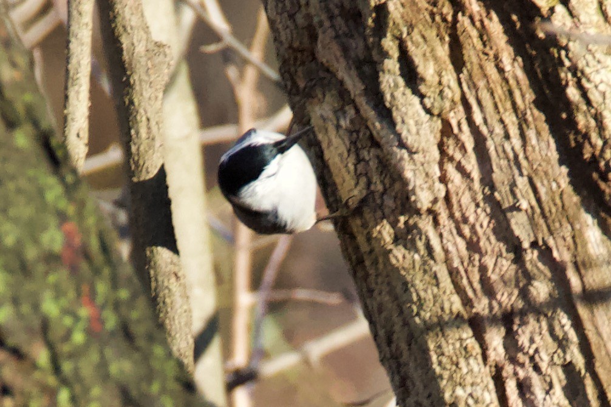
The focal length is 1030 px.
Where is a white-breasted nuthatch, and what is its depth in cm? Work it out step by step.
Position in the image: (269, 182)
Endpoints: (243, 133), (297, 231)
Span in pixels = sqrt((297 - 243)^2 + (231 - 133)^2) = 112 px
Actual span: about 7.0 cm
Depth = focal length * actual span / span in pixels = 1030 * 7.0 / 112 = 64.4 cm
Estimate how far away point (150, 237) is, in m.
0.502
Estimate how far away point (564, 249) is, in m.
0.464
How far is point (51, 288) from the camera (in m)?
0.336
